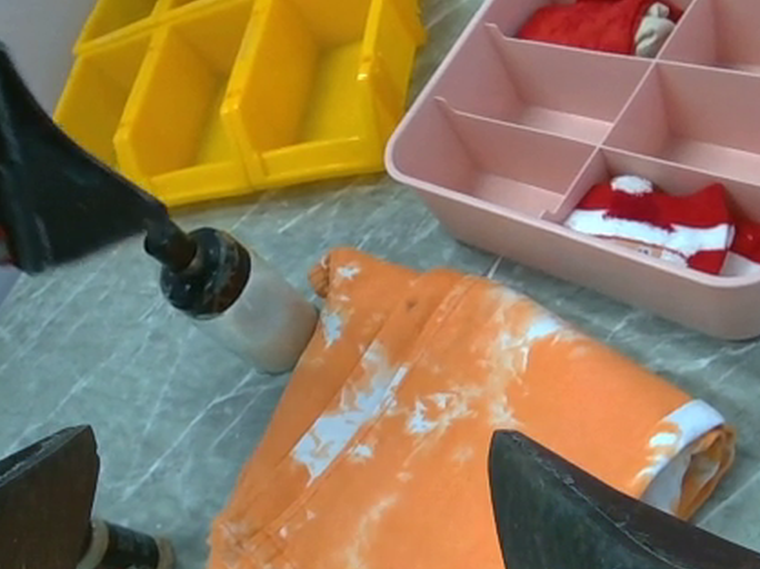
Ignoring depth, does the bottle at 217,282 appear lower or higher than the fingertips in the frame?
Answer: Higher.
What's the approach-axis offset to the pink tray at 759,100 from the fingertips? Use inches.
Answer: 10.3 inches.
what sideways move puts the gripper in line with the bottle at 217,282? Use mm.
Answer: Left: 56 millimetres.
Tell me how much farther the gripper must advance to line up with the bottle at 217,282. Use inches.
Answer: 9.4 inches.
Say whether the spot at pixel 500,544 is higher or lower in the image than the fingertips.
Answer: Lower.
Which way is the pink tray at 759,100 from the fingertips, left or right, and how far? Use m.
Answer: Right: 0.237 metres.
